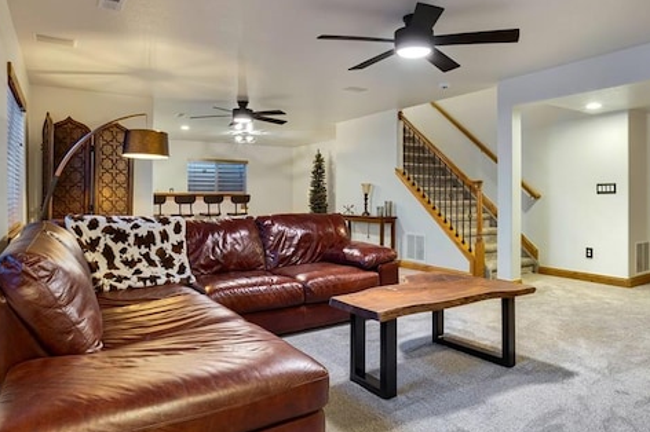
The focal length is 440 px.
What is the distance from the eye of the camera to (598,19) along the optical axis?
3255 mm

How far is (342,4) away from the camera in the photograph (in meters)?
3.05

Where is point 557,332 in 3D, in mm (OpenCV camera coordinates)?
(1850, 920, 3517)

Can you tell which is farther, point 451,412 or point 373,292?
point 373,292

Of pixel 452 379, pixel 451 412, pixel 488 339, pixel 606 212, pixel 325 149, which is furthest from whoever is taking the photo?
pixel 325 149

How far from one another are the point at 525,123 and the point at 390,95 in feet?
6.54

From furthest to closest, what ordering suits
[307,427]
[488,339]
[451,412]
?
[488,339], [451,412], [307,427]

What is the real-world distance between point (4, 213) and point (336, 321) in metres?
2.54

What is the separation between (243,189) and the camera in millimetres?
11450

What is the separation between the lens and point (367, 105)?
21.6ft

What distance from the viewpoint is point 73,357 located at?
68.6 inches

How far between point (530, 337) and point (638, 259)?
3018 millimetres

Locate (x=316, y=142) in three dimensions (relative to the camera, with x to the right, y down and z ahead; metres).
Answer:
(-0.21, -1.86, 10.95)

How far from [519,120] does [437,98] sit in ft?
4.55

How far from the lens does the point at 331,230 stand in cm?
457

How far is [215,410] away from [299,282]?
2.07 metres

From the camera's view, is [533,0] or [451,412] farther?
[533,0]

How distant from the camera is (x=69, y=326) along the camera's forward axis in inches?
69.2

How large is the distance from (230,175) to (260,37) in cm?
784

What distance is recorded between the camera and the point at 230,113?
7138mm

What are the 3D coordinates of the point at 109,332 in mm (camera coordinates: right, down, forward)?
(-1030, 553, 2181)

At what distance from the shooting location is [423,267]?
6405 mm

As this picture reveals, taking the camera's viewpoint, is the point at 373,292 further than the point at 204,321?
Yes
